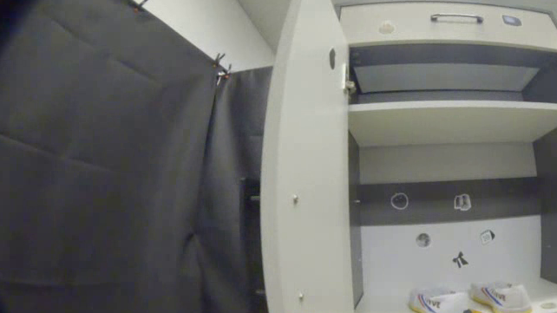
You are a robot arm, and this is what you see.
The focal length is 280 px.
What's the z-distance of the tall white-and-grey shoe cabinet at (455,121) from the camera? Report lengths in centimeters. around 53.8 centimeters
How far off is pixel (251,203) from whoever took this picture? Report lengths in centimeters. around 113.2 centimeters
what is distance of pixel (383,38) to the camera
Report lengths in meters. around 0.545 meters
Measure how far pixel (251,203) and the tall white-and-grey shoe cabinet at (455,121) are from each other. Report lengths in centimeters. around 84.7 centimeters
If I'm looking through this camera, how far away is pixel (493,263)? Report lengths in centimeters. around 54.8 centimeters
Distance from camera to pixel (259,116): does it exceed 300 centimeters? nope
